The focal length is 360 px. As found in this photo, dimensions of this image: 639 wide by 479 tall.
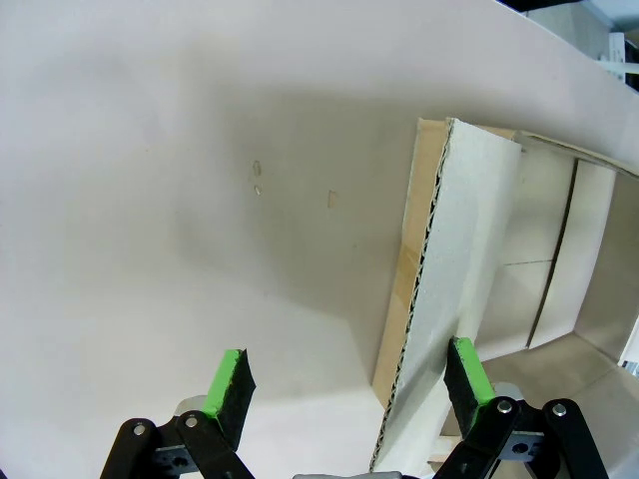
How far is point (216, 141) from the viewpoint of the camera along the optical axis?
0.212 meters

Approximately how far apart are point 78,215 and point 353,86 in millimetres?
204

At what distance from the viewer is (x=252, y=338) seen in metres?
0.273

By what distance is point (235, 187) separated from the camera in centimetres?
22.7

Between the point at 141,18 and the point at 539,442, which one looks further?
the point at 141,18

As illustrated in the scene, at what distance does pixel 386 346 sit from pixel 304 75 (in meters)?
0.228

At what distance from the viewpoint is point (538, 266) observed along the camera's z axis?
35.5 centimetres

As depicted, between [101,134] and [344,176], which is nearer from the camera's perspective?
[101,134]

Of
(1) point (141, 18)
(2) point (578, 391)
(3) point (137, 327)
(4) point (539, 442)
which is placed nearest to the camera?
(4) point (539, 442)

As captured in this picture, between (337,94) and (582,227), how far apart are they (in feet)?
1.111

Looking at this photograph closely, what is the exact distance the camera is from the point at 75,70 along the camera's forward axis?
16.2cm

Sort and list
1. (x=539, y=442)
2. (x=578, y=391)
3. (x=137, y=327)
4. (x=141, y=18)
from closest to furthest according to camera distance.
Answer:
(x=539, y=442) < (x=141, y=18) < (x=137, y=327) < (x=578, y=391)

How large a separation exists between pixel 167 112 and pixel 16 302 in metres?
0.181

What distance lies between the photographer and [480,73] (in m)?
0.252

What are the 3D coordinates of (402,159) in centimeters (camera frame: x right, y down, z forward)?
(5.7, -7.4, 25.9)

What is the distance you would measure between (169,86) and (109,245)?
111 millimetres

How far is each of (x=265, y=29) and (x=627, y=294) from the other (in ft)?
1.628

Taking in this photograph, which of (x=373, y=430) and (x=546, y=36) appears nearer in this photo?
(x=546, y=36)

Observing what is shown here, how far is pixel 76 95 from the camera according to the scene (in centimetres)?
16.9

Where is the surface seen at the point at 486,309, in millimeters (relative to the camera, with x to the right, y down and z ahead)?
(167, 54, 349)

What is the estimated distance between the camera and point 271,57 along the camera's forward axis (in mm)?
203

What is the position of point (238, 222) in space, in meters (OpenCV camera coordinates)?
(-0.060, -0.024, 0.236)

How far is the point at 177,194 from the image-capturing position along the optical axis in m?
0.216
